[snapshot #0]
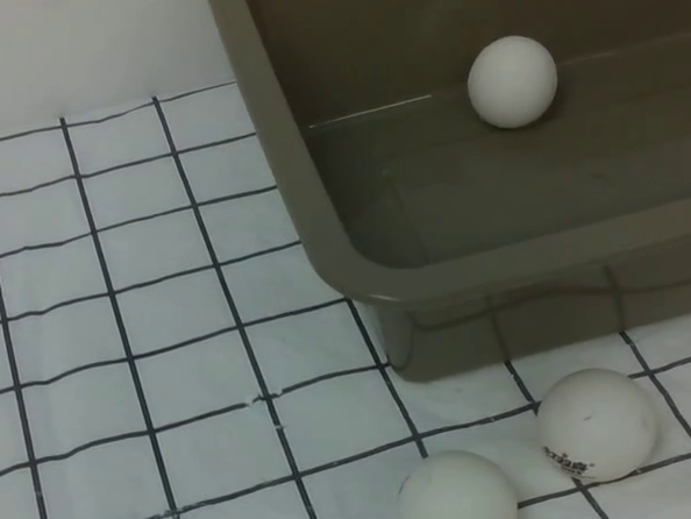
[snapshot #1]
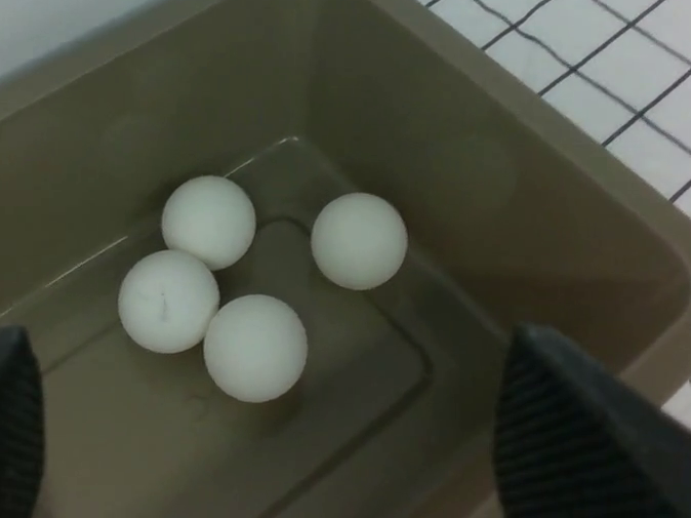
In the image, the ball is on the left.
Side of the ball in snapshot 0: right.
